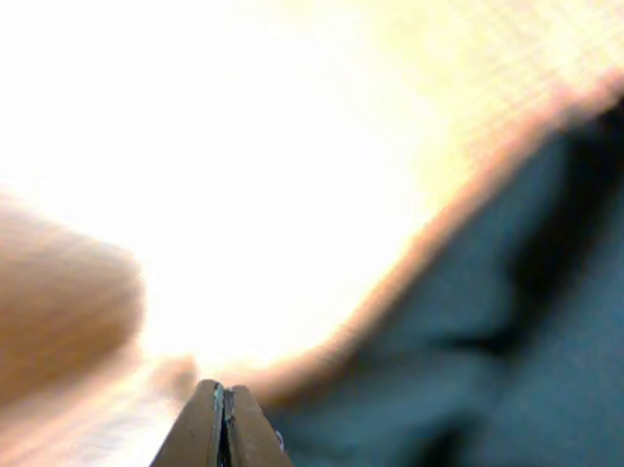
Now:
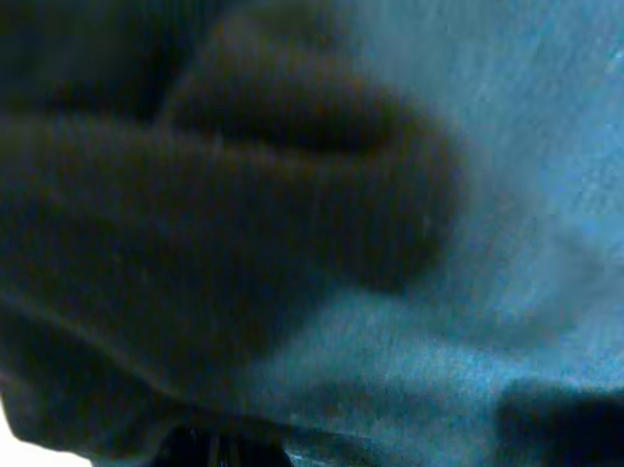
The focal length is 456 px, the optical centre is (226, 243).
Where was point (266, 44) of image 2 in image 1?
[392, 389]
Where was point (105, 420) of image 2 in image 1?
out of view
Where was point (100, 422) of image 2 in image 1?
out of view
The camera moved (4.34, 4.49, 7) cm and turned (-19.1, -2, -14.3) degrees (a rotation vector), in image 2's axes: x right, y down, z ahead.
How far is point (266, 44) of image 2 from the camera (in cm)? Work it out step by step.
Match in image 1: (392, 389)
Lens distortion: small
Corrected for the turn = (392, 389) rotated by (19.1, 2, 14.3) degrees = (378, 271)
Disparity in y = 271 - 44 = 227 px
Pixels from centre = 271 - 243 = 28 px
Depth = (focal length · move down - pixels from centre · move ahead) / disparity = (456 · 4.49 - 28 · 7) / 227 = (2047.44 - 196) / 227 = 1851.44 / 227 = 8.2 cm
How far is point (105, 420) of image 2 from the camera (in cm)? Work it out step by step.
Match in image 1: out of view, so can't triangulate
Depth ≈ 9.7 cm
